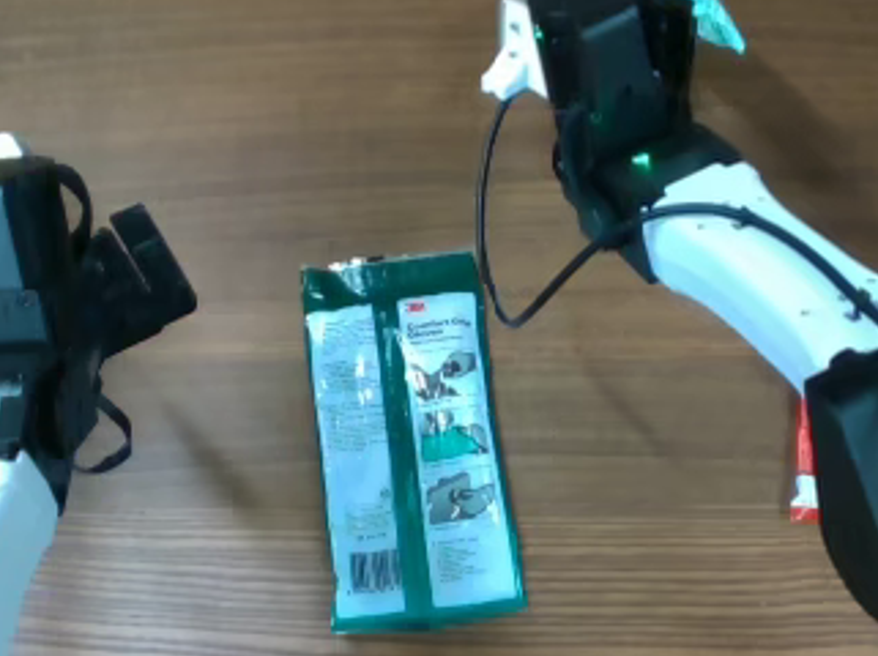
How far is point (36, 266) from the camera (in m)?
0.584
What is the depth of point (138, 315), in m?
0.706
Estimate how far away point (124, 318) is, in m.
0.705
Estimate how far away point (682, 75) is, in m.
0.807
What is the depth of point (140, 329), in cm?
70.9
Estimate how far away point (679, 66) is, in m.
0.804
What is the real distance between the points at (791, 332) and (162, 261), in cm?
36.3
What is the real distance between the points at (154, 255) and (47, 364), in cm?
18.1
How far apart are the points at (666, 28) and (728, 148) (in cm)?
15.4
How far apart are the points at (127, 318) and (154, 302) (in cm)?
2.5
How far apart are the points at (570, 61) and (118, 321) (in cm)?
29.3
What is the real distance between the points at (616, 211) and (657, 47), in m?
0.166
